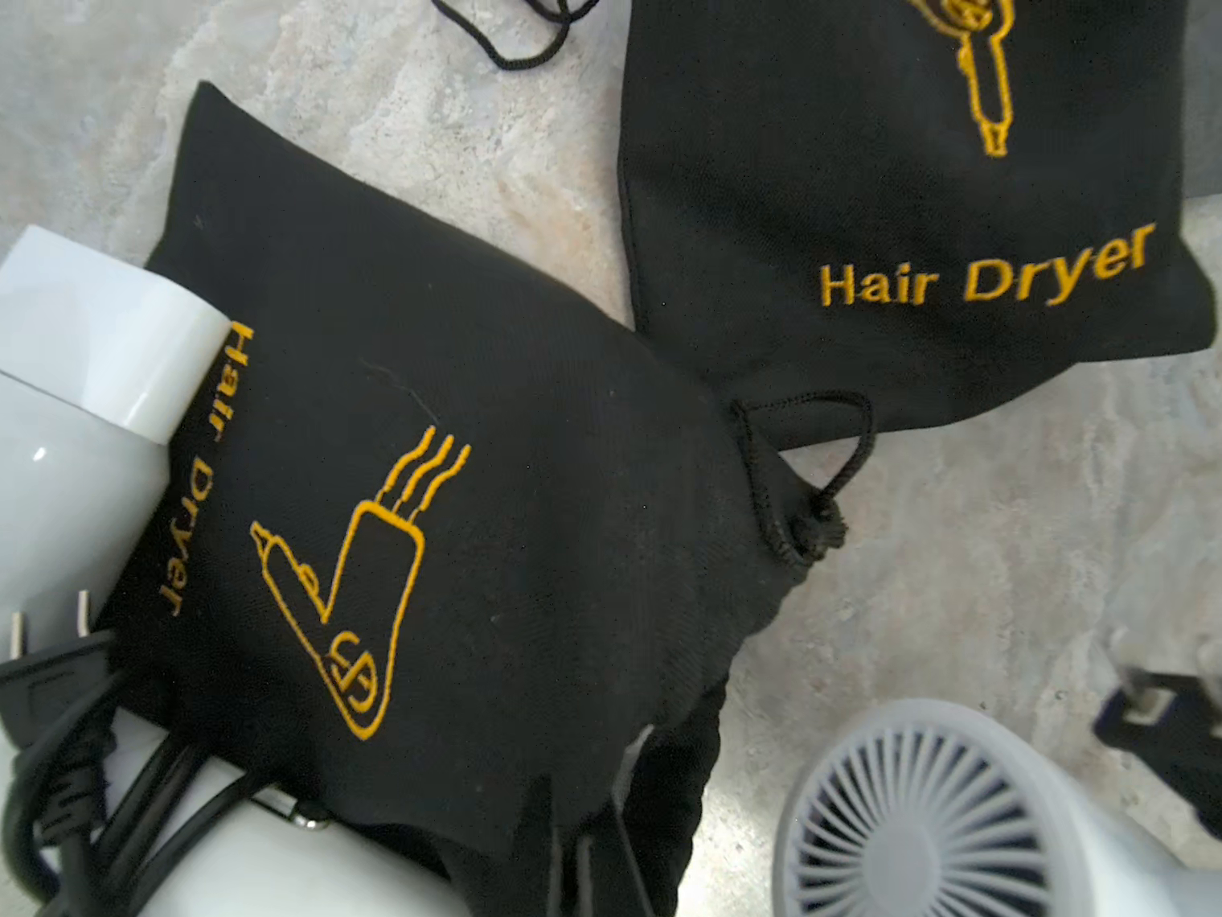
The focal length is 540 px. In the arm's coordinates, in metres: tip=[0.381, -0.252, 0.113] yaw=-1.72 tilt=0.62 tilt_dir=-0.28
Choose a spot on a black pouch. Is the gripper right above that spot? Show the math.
Black pouch: pixel (903, 172)
Where the gripper would land: (543, 686)
Offset right in the picture ≈ 0.097 m
Offset up in the picture ≈ 0.140 m
Picture right, in the arm's axes = (cos(yaw), sin(yaw)) = (cos(-1.72), sin(-1.72)) = (-0.149, -0.989)
Picture up, in the arm's axes = (-sin(yaw), cos(yaw)) = (0.989, -0.149)
Move = offset right × picture right + offset up × picture up = 0.097 × (-0.149, -0.989) + 0.140 × (0.989, -0.149) = (0.124, -0.117) m
Goal = tip + move = (0.381, -0.252) + (0.124, -0.117) = (0.505, -0.369) m
Length of the move = √(0.124² + (-0.117)²) = 0.170 m
Lined up (within 0.02 m)? 0.170 ≥ 0.02, so no
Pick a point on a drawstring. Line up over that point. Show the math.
Drawstring: pixel (522, 65)
Where the gripper would land: (543, 686)
Offset right in the picture ≈ -0.009 m
Offset up in the picture ≈ 0.223 m
Picture right, in the arm's axes = (cos(yaw), sin(yaw)) = (cos(-1.72), sin(-1.72)) = (-0.149, -0.989)
Picture up, in the arm's axes = (-sin(yaw), cos(yaw)) = (0.989, -0.149)
Move = offset right × picture right + offset up × picture up = -0.009 × (-0.149, -0.989) + 0.223 × (0.989, -0.149) = (0.222, -0.024) m
Goal = tip + move = (0.381, -0.252) + (0.222, -0.024) = (0.603, -0.276) m
Length of the move = √(0.222² + (-0.024)²) = 0.223 m
Lined up to begin with (within 0.02 m)? 0.223 ≥ 0.02, so no
